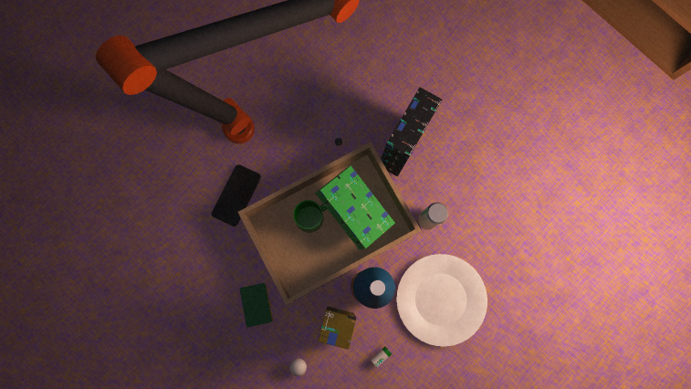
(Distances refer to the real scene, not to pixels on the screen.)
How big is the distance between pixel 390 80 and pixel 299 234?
19.32 inches

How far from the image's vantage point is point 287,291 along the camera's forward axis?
4.288ft

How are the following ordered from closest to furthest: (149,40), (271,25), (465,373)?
1. (271,25)
2. (465,373)
3. (149,40)

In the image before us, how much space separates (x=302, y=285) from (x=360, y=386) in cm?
29.2

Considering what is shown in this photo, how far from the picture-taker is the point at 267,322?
1.271 meters

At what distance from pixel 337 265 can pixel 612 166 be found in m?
0.789

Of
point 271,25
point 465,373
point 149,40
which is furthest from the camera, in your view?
point 149,40

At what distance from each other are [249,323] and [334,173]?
0.446 m

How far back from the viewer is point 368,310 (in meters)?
1.306

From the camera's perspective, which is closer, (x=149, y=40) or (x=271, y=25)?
(x=271, y=25)

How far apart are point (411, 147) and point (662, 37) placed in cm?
85.3

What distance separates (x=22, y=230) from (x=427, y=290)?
1.068m

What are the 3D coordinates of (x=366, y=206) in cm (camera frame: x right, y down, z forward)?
(5.1, 3.0, 124.0)

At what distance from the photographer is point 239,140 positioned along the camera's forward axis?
4.410 ft

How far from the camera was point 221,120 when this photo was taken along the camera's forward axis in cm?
120.2

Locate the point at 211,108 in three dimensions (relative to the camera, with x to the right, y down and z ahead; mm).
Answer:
(-290, -186, 1101)

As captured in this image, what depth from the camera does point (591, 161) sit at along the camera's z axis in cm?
138.8

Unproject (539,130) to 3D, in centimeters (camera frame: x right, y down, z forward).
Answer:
(53.1, -17.6, 140.0)

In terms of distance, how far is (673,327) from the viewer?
1315 mm

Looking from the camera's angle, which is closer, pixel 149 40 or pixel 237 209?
pixel 237 209

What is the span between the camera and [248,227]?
126.2 centimetres

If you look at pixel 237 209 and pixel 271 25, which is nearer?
pixel 271 25

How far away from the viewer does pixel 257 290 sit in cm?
128.4
